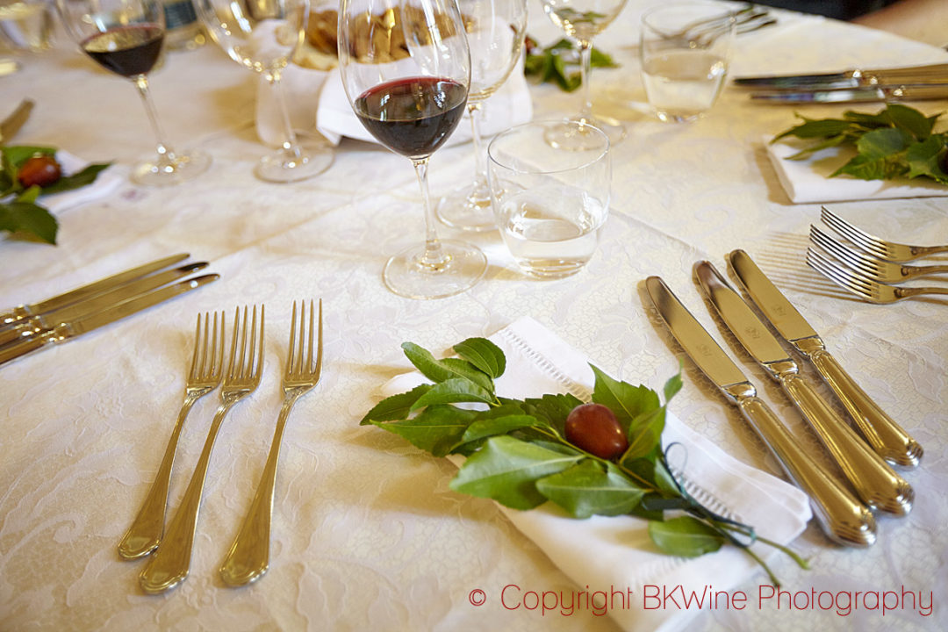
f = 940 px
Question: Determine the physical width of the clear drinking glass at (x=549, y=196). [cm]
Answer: Around 8 cm

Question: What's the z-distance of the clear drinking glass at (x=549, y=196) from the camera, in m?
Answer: Around 0.61 m

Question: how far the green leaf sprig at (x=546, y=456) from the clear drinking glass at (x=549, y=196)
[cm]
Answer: Around 22 cm

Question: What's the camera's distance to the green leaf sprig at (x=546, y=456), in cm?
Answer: Around 45 cm

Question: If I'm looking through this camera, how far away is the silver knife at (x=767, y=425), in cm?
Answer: Around 49 cm

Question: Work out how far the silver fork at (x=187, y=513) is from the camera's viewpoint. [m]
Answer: Around 0.49 m

